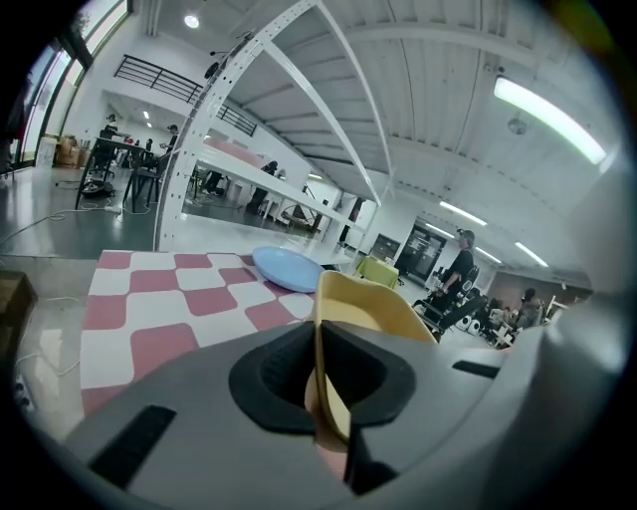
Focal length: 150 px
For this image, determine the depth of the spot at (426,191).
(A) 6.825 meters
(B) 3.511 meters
(B)
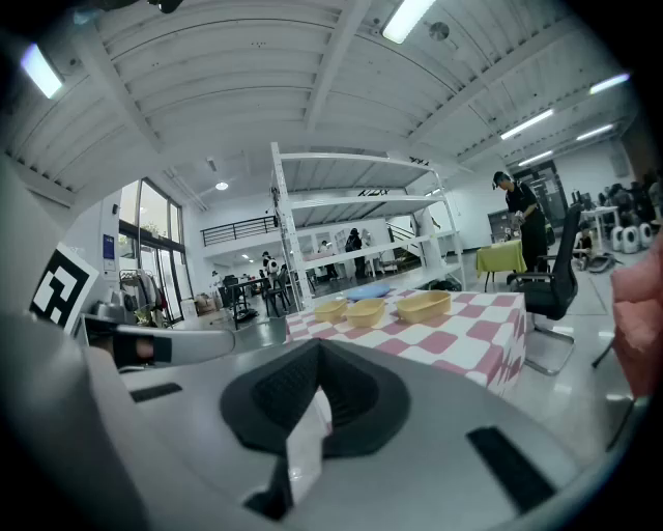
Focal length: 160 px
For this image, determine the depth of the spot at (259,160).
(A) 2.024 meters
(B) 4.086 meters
(B)
